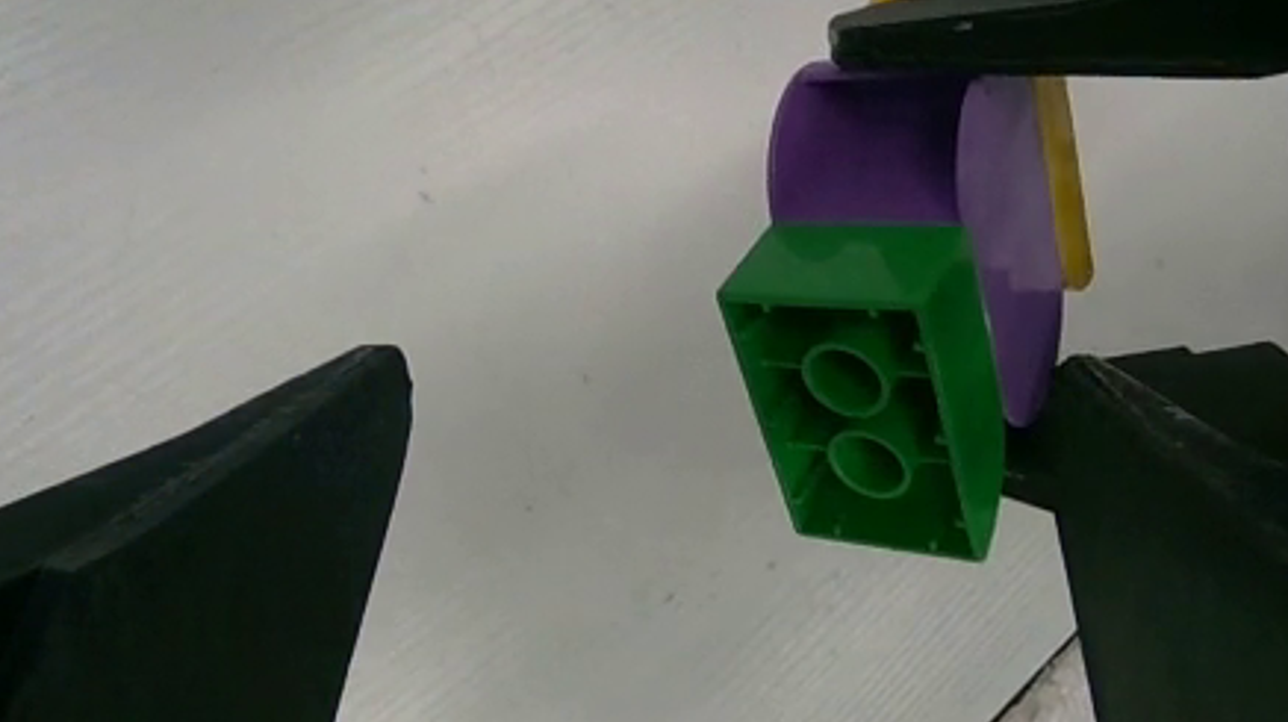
<question>which direction does the purple lego near (873, 145) have to move sideways to be centered in the pic?</question>
<answer>left</answer>
<question>Camera directions only: what left/right, up/down and forward/back move takes the green brick near (853, 322) to the purple lego near (873, 145)?</question>
<answer>4 mm to the right, 25 mm up and 12 mm forward</answer>
<question>In the robot's view, is the green brick near (853, 322) narrower than 90 mm?</question>
<answer>yes</answer>
